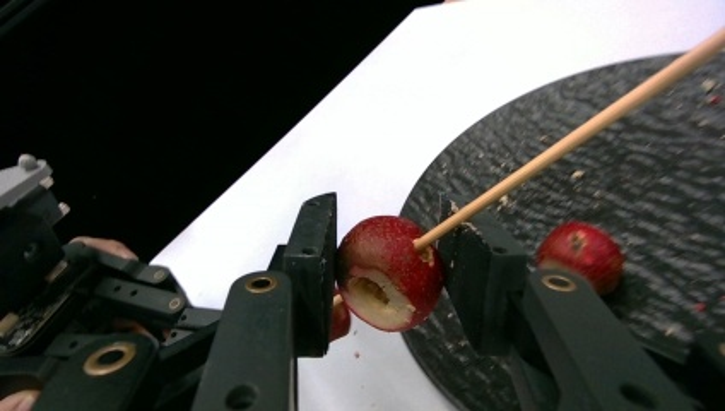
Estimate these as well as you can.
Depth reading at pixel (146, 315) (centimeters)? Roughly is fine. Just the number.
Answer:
18
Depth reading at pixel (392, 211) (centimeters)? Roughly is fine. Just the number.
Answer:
28
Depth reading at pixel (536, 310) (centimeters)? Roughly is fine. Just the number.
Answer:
6
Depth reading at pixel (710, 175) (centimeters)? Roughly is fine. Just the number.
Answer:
15
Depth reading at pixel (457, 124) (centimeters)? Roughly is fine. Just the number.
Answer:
30
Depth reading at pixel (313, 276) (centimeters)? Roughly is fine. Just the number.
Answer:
7
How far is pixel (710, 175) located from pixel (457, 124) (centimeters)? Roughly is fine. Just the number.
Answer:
17
